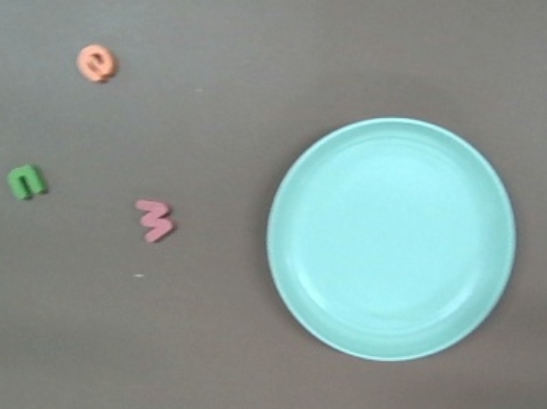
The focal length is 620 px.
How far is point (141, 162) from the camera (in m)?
0.508
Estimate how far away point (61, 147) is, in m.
0.505
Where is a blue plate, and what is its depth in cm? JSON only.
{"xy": [392, 226], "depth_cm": 51.6}
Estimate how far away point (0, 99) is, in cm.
49.6
